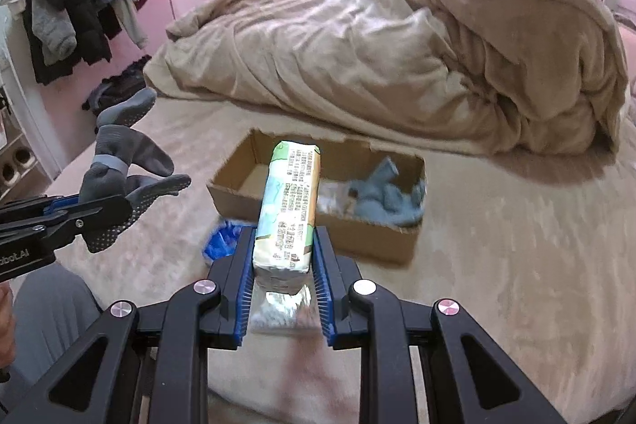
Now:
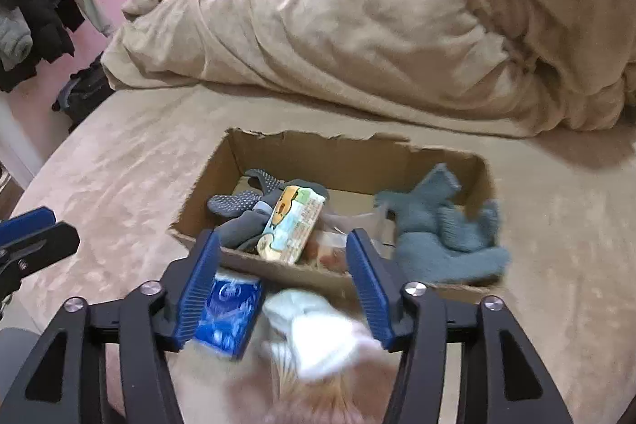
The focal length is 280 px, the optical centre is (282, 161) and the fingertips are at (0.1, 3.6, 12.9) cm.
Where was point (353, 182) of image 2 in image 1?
[333, 173]
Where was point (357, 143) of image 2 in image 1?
[336, 144]
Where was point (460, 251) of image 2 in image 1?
[393, 211]
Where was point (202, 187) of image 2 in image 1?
[228, 167]
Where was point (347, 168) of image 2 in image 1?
[329, 161]
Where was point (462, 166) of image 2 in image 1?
[408, 164]
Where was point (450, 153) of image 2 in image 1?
[399, 154]
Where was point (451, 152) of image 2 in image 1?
[400, 153]
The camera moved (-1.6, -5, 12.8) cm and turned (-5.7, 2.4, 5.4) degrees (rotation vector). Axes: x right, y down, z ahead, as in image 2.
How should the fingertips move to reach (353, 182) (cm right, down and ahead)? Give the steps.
Same point in image 1: (333, 173)
Lens distortion: small
With the camera's turn undone = (333, 173) rotated by (5.7, -2.4, -5.4) degrees = (321, 141)
Parallax in y = 141 - 182 = -41 px
Pixels from centre = 141 - 161 = -20 px
Depth = (focal length * move down - pixels from centre * move ahead) / parallax = (280 * (-5) - (-20) * 12.8) / (-41) = (-1400 - (-256)) / (-41) = -1144 / (-41) = 27.9 cm
Right of the camera: about 7.2 cm
Down from the camera: about 2.2 cm
Offset = (right, down, depth) - fingertips = (7.2, 2.2, 27.9) - (0.1, 3.6, 12.9) = (7.1, -1.4, 15.0) cm
Between the fingers? no
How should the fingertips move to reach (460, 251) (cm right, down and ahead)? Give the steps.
Same point in image 1: (393, 211)
Lens distortion: too large to triangulate
Estimated depth: about 16.6 cm
Right of the camera: about 13.0 cm
Down from the camera: about 6.6 cm
Offset = (right, down, depth) - fingertips = (13.0, 6.6, 16.6) - (0.1, 3.6, 12.9) = (12.9, 3.0, 3.7) cm
Between the fingers? no
